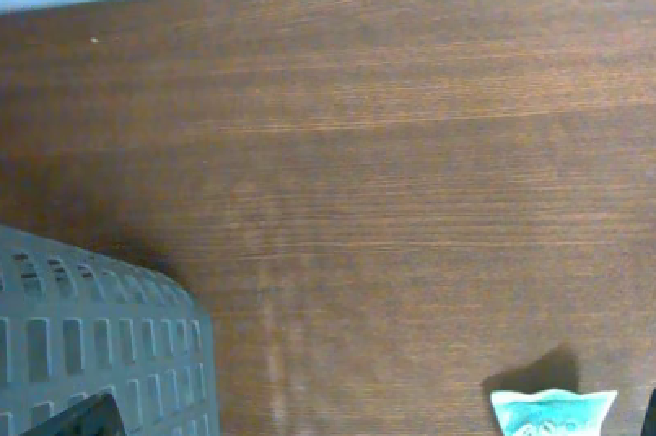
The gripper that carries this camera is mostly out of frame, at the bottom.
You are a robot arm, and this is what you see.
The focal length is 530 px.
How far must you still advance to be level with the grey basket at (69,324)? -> 5.5 inches
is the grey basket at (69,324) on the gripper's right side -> No
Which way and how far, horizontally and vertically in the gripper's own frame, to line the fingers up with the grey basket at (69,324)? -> Left by 6.2 inches and down by 3.2 inches
